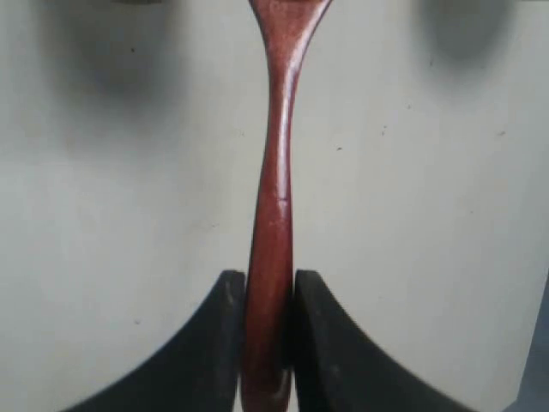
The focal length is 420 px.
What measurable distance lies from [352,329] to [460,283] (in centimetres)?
44.3

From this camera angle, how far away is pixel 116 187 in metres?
0.241

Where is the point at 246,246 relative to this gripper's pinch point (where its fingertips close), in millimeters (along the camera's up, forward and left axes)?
(-10, 182, 18)

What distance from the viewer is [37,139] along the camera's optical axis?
21.5cm

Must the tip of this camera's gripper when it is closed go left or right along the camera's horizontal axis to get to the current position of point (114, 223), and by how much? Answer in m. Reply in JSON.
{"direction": "left", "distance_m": 0.091}

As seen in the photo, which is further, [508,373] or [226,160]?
[508,373]

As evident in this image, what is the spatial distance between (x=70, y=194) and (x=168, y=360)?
0.183 m

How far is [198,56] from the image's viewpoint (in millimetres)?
247

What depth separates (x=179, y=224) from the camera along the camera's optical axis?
0.269m

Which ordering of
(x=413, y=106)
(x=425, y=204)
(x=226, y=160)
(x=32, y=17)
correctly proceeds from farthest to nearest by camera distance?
(x=425, y=204)
(x=413, y=106)
(x=226, y=160)
(x=32, y=17)

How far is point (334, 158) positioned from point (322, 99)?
0.153 ft

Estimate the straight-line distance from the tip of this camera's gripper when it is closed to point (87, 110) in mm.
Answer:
159

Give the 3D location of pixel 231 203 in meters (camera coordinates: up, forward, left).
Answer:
(-0.010, 0.286, 0.028)

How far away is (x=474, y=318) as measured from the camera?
520mm

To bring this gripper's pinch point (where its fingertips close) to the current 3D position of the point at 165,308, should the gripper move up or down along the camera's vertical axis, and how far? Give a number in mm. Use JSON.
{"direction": "down", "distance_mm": 47}

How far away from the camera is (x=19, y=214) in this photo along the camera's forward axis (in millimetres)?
219

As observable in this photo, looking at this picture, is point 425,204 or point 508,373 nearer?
point 425,204

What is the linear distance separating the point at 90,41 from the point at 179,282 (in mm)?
154

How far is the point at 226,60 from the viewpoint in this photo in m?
0.257

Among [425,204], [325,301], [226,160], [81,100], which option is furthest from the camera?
[425,204]

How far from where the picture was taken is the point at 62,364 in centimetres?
25.2

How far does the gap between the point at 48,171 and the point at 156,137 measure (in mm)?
59

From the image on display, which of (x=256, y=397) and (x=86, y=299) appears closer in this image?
(x=256, y=397)

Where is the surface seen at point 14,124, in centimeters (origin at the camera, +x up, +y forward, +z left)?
(3.1, 20.7, 12.6)

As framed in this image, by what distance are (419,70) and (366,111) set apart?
6.2cm

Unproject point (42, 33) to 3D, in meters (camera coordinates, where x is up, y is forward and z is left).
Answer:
(0.074, 0.204, 0.110)

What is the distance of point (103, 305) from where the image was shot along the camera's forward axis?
0.841 ft
